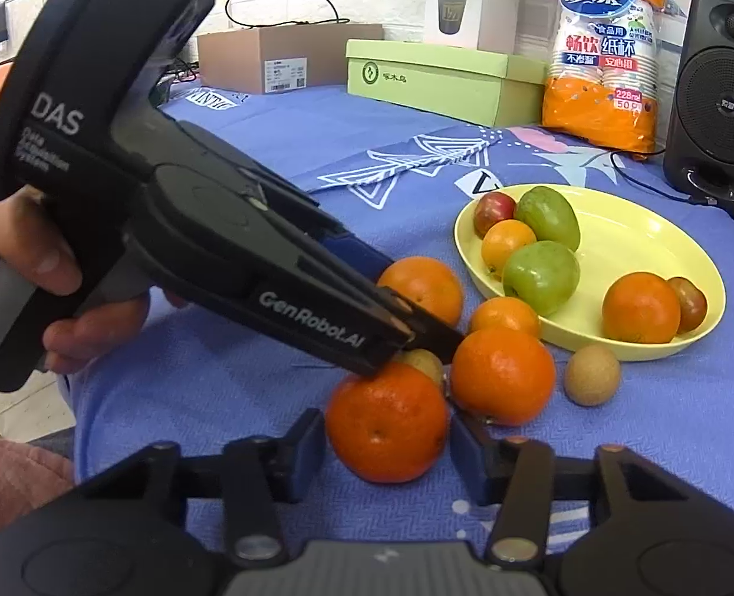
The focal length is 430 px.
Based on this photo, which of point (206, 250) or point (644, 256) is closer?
point (206, 250)

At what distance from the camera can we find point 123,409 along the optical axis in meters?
0.176

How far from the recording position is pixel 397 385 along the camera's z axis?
0.396 ft

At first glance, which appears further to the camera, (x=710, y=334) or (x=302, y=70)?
(x=302, y=70)

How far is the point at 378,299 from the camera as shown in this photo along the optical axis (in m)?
0.135

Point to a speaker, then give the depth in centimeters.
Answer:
[729,101], 29.1 centimeters

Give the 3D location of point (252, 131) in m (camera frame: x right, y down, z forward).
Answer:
(-0.144, -0.210, 0.515)

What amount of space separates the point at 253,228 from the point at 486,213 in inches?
8.03

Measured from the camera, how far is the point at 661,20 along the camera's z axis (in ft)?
1.271

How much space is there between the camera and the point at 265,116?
571mm

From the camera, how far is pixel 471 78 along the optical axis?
0.487 meters

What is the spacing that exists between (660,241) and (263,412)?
11.74 inches

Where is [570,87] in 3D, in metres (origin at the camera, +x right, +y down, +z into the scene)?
(0.245, -0.261, 0.455)

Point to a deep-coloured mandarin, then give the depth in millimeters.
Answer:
(388, 420), 116 millimeters

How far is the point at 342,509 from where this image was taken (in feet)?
0.464

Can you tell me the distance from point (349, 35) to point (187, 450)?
801mm

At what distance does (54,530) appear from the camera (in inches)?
1.88

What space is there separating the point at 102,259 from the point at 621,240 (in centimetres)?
31.9
